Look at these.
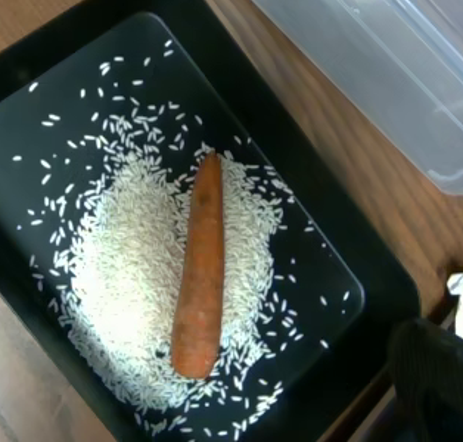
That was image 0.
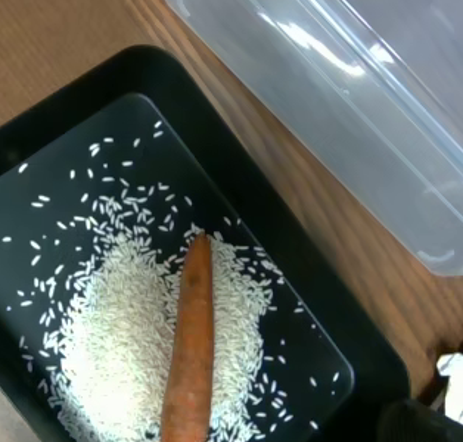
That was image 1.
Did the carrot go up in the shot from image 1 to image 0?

yes

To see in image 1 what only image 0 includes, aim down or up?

down

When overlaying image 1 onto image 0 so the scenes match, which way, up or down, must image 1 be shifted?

up

